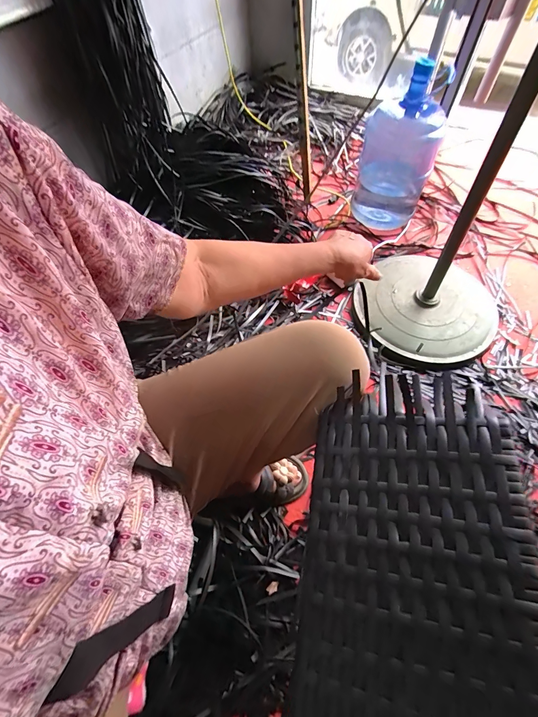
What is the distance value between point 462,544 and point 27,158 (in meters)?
0.414

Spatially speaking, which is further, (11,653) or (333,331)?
(333,331)

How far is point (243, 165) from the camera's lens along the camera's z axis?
4.165 feet

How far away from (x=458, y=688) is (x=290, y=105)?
223.7 centimetres

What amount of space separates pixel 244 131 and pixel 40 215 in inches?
68.72

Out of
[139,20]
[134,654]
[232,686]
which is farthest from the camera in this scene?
[139,20]

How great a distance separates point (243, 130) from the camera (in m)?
1.597

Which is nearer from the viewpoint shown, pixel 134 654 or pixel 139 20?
pixel 134 654

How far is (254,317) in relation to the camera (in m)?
1.033

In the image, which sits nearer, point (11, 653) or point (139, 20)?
point (11, 653)

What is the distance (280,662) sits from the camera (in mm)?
586

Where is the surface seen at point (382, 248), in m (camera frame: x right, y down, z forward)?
(0.430, -0.418, 1.197)

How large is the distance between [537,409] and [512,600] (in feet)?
2.755

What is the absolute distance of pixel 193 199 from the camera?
3.885 ft

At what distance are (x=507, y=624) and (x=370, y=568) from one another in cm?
9.8

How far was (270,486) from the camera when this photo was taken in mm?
692

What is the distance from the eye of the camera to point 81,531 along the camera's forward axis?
0.183 meters

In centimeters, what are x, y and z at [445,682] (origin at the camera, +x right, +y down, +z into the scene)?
(12.8, 23.4, 22.7)

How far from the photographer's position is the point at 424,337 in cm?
94.4

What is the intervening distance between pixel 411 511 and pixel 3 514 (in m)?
0.298

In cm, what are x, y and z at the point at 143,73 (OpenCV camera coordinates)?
(-40.9, -92.8, 103.7)

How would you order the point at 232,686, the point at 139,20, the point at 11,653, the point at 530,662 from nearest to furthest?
1. the point at 11,653
2. the point at 530,662
3. the point at 232,686
4. the point at 139,20

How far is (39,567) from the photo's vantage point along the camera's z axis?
0.158 m
